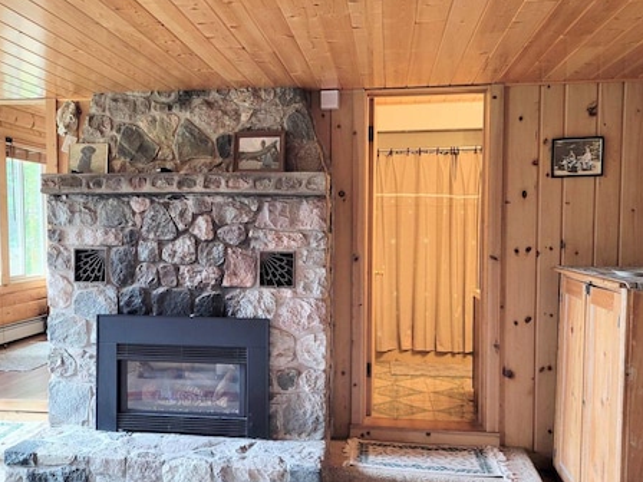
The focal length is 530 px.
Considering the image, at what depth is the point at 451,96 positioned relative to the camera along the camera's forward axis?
3576 millimetres

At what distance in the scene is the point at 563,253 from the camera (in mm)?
3038

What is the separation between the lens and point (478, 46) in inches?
96.3

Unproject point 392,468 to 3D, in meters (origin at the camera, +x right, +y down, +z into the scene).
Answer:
(0.37, 1.19, 2.75)

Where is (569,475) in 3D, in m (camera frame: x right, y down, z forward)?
(1.25, 1.19, 2.71)

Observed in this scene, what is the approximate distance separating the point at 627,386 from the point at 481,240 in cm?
123

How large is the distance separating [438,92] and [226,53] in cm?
132

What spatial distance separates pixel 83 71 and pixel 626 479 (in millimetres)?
3113

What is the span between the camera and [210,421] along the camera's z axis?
2915 mm

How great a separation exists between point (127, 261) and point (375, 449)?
178 cm

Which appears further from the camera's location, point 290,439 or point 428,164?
point 428,164

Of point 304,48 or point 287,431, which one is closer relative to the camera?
point 304,48

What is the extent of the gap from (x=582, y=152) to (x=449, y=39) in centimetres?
116

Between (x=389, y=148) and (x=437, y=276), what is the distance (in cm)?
127

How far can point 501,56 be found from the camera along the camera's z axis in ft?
8.49

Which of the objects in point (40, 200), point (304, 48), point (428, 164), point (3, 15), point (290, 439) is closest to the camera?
point (3, 15)

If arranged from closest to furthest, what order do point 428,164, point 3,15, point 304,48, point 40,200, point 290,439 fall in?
point 3,15 → point 304,48 → point 290,439 → point 428,164 → point 40,200

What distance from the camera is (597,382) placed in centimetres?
241

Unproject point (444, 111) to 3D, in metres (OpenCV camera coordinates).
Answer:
(1.07, -1.14, 4.77)

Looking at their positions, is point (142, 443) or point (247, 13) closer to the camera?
point (247, 13)

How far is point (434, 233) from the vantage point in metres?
4.96

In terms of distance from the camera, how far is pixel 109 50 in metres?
2.39

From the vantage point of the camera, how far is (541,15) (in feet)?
6.81
